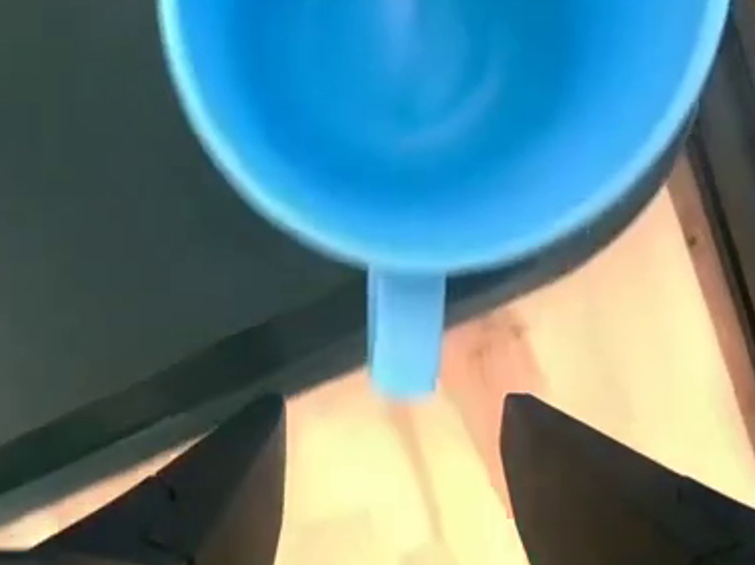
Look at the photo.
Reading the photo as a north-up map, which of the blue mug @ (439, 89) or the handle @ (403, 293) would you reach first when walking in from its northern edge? The blue mug
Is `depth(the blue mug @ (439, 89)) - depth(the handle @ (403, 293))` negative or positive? Positive
